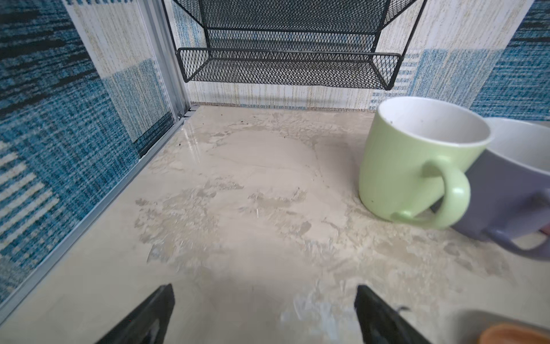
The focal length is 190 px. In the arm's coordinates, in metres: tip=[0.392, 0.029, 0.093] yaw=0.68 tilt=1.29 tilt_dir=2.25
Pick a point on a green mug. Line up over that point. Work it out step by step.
Green mug: at (430, 158)
Going straight down, the gripper lands at: (265, 319)
Gap right in the image ≈ 0.128 m
Gap up in the image ≈ 0.074 m
Image right, in the arm's axes = (cos(yaw), sin(yaw)) = (cos(0.68), sin(0.68)) = (0.778, 0.629)
Image up, in the arm's axes = (-sin(yaw), cos(yaw)) = (-0.629, 0.778)
Move = gap right * image right + gap up * image up = 0.128 * (0.778, 0.629) + 0.074 * (-0.629, 0.778) = (0.053, 0.138) m
Target = tip + move = (0.392, 0.029) + (0.053, 0.138) = (0.445, 0.167) m
Length of the move = sqrt(0.053^2 + 0.138^2) = 0.148 m
Lined up to begin with (within 0.02 m)? 0.148 >= 0.02, so no
